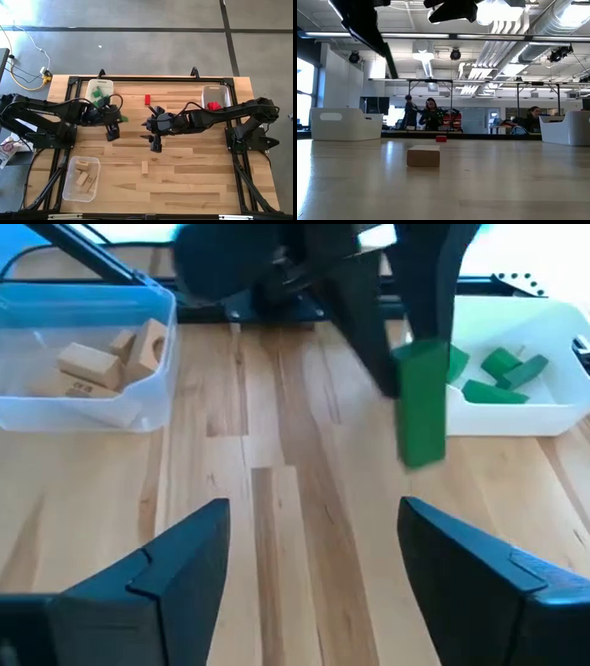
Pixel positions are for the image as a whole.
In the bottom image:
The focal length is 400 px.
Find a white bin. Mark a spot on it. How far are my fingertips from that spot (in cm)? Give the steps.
Where the fingertips would meet: at (319, 513), depth ≈ 10.9 cm
White bin: at (586, 379), depth ≈ 41.7 cm
Forward = object depth - fingertip depth = 41.7 - 10.9 = 30.8 cm
Right of the fingertips ≈ 31.2 cm
Down from the fingertips ≈ -8.9 cm
Distance = √(forward² + right² + down²) = √(30.8² + 31.2² + (-8.9)²) = 44.7 cm
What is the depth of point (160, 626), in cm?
6.0
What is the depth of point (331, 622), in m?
0.316
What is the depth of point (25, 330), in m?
0.467
